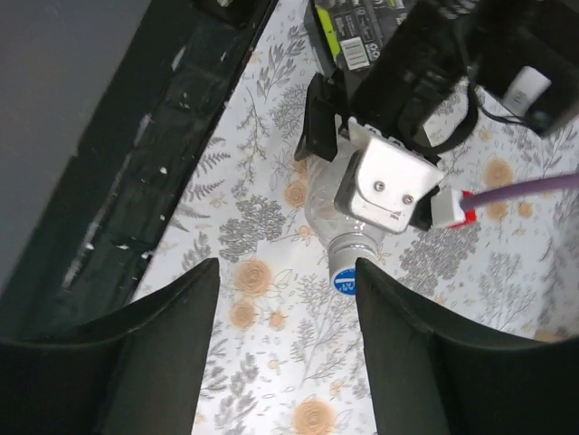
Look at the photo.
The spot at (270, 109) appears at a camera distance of 41.1 cm.
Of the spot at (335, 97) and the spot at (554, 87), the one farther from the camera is the spot at (335, 97).
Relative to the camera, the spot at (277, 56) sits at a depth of 41.6 cm.
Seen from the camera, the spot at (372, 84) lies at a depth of 24.9 cm.
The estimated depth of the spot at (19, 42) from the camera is 38.5 cm.
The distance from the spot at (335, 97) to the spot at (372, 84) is 3.8 cm.
